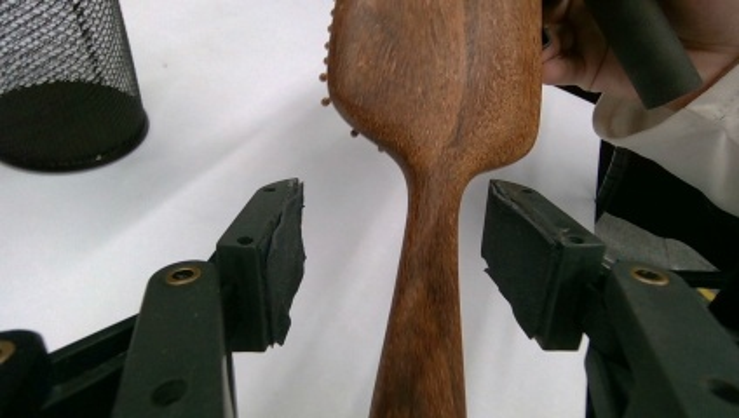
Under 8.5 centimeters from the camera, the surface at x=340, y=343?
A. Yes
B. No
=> B
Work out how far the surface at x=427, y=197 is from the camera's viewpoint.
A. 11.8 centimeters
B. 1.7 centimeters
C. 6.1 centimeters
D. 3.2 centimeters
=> A
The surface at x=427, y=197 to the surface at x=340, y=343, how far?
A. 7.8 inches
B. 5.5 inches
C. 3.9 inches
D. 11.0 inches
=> C
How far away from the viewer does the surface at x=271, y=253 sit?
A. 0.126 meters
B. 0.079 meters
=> B
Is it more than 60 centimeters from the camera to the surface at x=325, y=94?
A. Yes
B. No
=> B
